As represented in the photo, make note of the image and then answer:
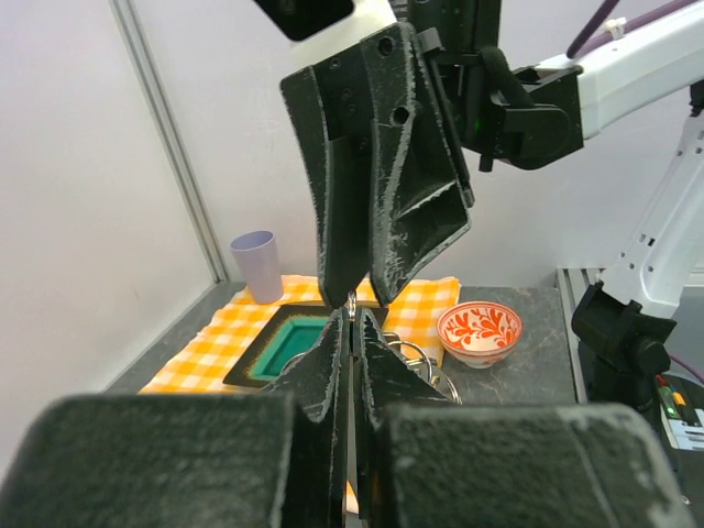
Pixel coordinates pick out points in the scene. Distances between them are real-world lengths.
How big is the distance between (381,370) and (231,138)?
837mm

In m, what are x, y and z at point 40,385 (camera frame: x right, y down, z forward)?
(-0.473, 0.179, 0.634)

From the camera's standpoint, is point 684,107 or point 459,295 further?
point 459,295

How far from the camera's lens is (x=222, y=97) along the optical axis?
0.806 meters

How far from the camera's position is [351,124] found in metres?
0.219

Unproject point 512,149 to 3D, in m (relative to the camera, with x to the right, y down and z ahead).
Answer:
(0.103, -0.078, 0.289)

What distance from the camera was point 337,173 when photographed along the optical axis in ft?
0.658

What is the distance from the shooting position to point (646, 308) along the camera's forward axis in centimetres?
42.1

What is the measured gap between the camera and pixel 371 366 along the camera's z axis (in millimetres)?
95

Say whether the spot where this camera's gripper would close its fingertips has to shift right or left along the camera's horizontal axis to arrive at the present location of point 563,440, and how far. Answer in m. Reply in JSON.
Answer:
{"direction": "right", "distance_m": 0.017}

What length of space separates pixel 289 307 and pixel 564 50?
1.988 feet

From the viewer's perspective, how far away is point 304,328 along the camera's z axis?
2.424ft

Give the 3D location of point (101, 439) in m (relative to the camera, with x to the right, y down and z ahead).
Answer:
(-0.019, 0.013, 0.031)

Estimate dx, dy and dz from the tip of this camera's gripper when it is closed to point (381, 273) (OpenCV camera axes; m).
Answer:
(0.010, -0.016, 0.014)

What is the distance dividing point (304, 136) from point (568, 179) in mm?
615

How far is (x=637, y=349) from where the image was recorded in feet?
1.409

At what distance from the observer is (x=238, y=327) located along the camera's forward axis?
790 mm

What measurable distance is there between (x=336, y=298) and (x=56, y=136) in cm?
69.6

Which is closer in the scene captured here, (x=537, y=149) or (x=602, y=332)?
(x=537, y=149)

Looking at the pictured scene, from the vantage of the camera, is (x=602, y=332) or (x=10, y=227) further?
(x=10, y=227)

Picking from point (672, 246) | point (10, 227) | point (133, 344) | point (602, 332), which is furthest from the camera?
point (133, 344)

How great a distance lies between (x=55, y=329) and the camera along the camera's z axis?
2.158 ft

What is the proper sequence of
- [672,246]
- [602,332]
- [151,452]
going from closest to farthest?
[151,452], [672,246], [602,332]

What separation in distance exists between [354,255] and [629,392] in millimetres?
434

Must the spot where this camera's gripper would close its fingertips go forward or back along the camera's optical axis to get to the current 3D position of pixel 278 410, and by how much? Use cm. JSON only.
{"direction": "back", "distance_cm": 11.6}

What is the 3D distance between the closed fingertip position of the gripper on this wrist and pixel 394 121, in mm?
92

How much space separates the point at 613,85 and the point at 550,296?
18.69 inches
